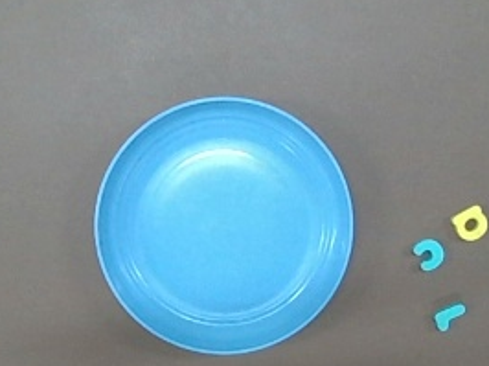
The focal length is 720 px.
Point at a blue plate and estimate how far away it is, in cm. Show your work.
Pixel: (225, 214)
Opposite edges: (96, 226), (352, 226)
Span in the image = 352 − 96 = 256 px
True span ≈ 19.6 cm
Depth = focal length × true span / span in the image = 720 × 19.6 / 256 = 55.1 cm
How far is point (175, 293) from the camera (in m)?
0.57
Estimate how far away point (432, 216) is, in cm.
57.0
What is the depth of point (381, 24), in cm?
54.3
